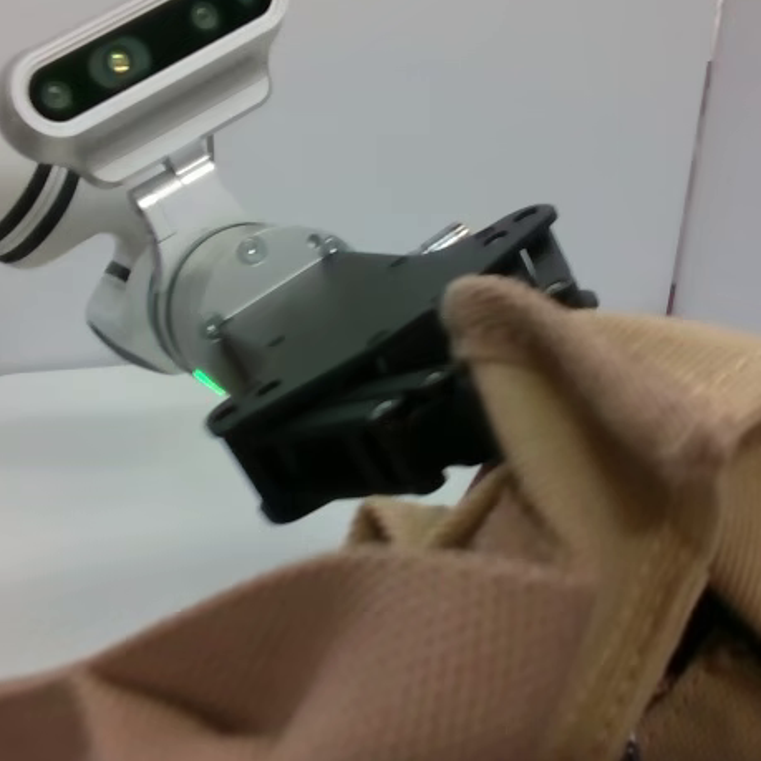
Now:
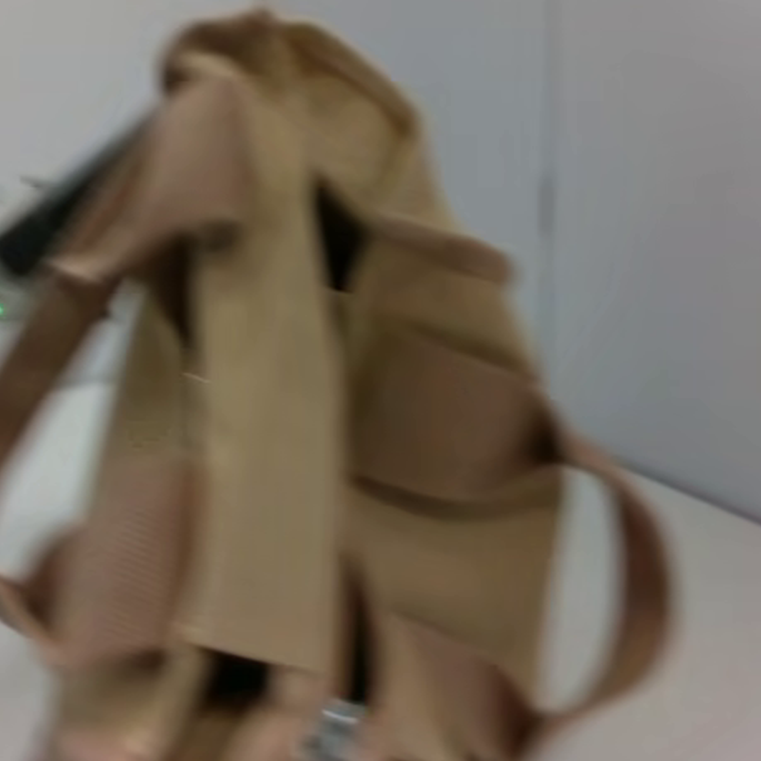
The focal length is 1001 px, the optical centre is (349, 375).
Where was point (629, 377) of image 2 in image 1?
out of view
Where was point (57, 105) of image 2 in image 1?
[463, 10]
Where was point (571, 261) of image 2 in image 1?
out of view
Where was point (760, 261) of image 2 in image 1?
out of view
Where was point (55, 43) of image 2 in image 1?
out of view
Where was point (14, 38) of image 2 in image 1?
out of view
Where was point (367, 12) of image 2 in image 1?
out of view
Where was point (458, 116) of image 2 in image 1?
out of view
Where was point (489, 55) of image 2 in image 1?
out of view
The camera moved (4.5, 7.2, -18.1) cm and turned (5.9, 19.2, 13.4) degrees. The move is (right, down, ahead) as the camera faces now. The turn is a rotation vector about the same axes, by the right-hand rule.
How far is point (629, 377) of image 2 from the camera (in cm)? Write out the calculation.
Same point in image 1: out of view, so can't triangulate
Depth by eye ≈ 76.5 cm
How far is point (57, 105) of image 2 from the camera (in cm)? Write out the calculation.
Same point in image 1: (463, 10)
Lens distortion: small
With the camera's turn undone = (463, 10) rotated by (-5.9, -19.2, -13.4) degrees = (51, 137)
Parallax in y = 137 - 105 = 32 px
Pixels from centre = 137 - 375 = -238 px
Depth = (focal length × move down - pixels from centre × move ahead) / parallax = (1001 × 7.2 - (-238) × (-18.1)) / 32 = (7207.2 - 4307.8) / 32 = 2899.4 / 32 = 90.6 cm
